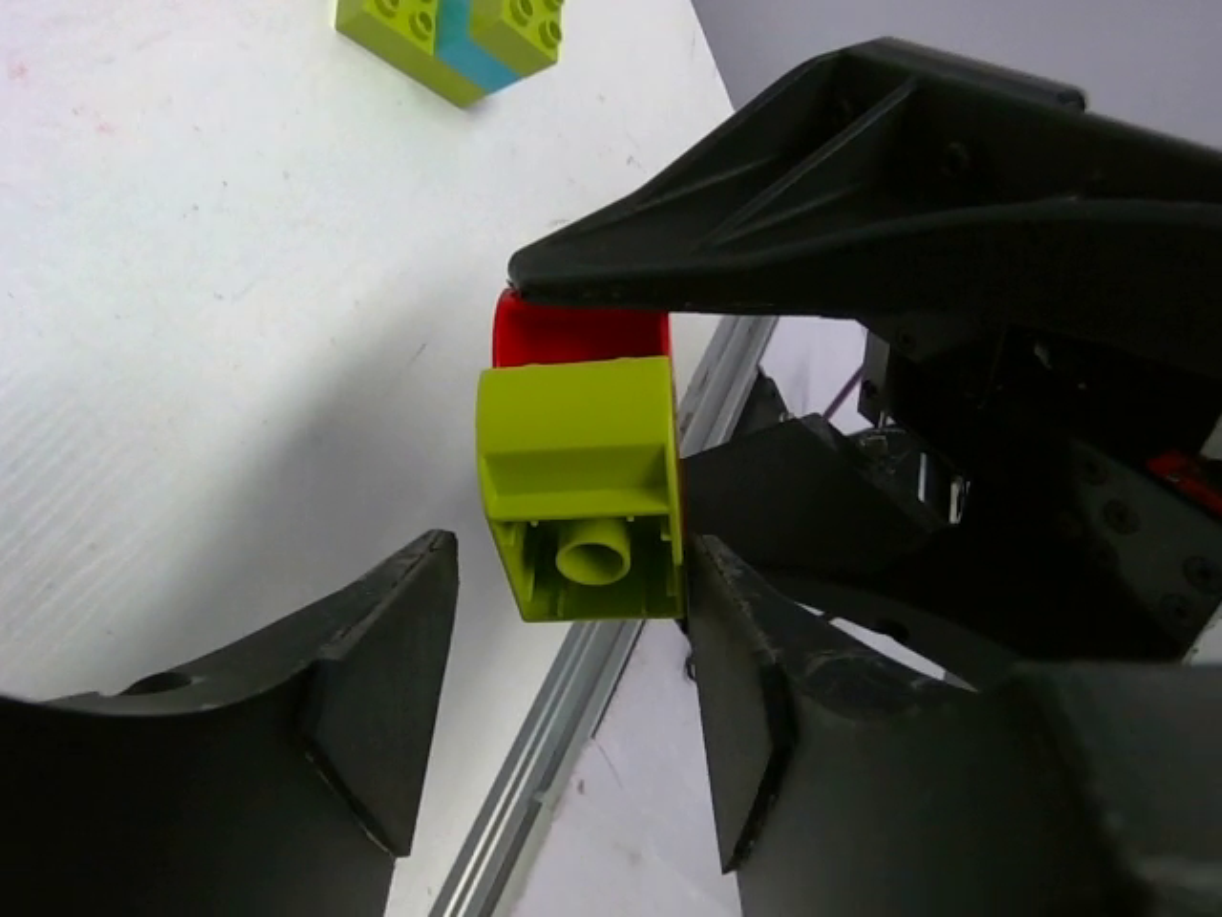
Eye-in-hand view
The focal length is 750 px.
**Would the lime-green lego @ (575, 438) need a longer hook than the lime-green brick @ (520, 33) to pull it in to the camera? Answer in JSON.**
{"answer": "no"}

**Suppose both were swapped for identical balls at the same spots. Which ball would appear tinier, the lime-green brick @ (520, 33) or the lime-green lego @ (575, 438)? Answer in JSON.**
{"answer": "the lime-green brick"}

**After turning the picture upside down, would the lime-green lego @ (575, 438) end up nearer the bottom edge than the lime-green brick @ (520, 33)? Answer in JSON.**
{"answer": "no"}

